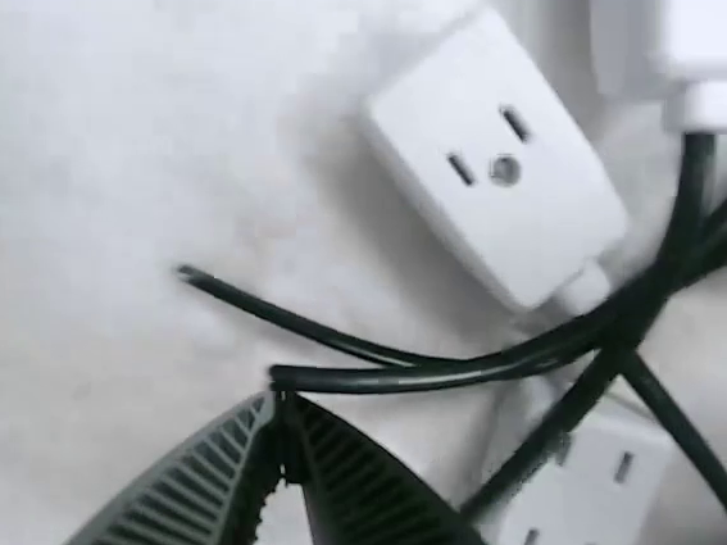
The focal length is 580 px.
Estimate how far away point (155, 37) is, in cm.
12.5
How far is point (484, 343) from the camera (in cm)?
13.5
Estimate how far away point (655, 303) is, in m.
0.112
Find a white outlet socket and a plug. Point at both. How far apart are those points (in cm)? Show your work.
White outlet socket: at (568, 530), depth ≈ 12.2 cm
Plug: at (472, 131), depth ≈ 10.5 cm
Difference across the image ≈ 8.3 cm
Depth difference = 12.2 − 10.5 = 1.7 cm
Total distance = √(difference across the image² + depth difference²) = √(8.3² + 1.7²) = 8.5 cm
